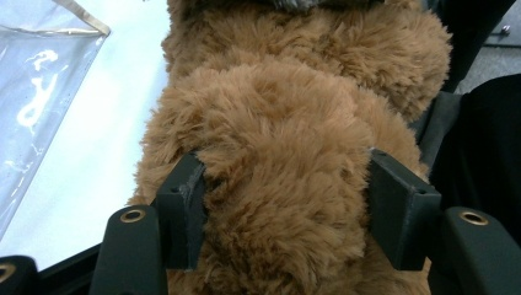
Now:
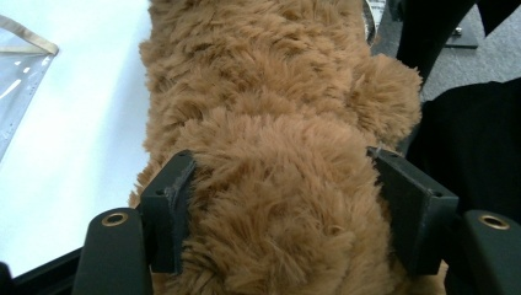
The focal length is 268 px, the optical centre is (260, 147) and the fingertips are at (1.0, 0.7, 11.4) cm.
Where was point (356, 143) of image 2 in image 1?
[403, 82]
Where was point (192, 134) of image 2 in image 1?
[247, 82]
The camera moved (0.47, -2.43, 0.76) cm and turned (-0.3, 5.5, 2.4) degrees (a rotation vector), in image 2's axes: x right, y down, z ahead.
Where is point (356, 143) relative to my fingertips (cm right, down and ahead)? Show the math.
Match in image 1: (403, 82)
Lens distortion: small
Corrected for the turn = (403, 82) rotated by (0.3, -5.5, -2.4) degrees = (369, 78)
Disparity in y = 78 - 143 = -65 px
Pixels from centre = 78 - 147 = -69 px
Depth = (focal length · move down - pixels from centre · move ahead) / disparity = (268 · (-2.43) - (-69) · 0.76) / (-65) = (-651.24 - (-52.44)) / (-65) = -598.8 / (-65) = 9.2 cm
Right of the camera = (x - centre x) · depth / focal length = (356 - 260) · 9.2 / 268 = 3.3 cm
Down from the camera = (y - centre y) · depth / focal length = (143 - 147) · 9.2 / 268 = -0.1 cm
From the fingertips = (right, down, depth) - fingertips = (3.3, -0.1, 9.2) - (1.0, 0.7, 11.4) = (2.3, -0.8, -2.2) cm
Is that point where the fingertips would close? maybe
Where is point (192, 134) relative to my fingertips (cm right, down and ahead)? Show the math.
Match in image 1: (247, 82)
Lens distortion: small
Corrected for the turn = (247, 82) rotated by (0.3, -5.5, -2.4) degrees = (218, 81)
Disparity in y = 81 - 134 = -53 px
Pixels from centre = 81 - 147 = -66 px
Depth = (focal length · move down - pixels from centre · move ahead) / disparity = (268 · (-2.43) - (-66) · 0.76) / (-53) = (-651.24 - (-50.16)) / (-53) = -601.08 / (-53) = 11.3 cm
Right of the camera = (x - centre x) · depth / focal length = (192 - 260) · 11.3 / 268 = -2.9 cm
Down from the camera = (y - centre y) · depth / focal length = (134 - 147) · 11.3 / 268 = -0.5 cm
From the fingertips = (right, down, depth) - fingertips = (-2.9, -0.5, 11.3) - (1.0, 0.7, 11.4) = (-3.9, -1.2, -0.1) cm
Is that point where the fingertips would close? maybe
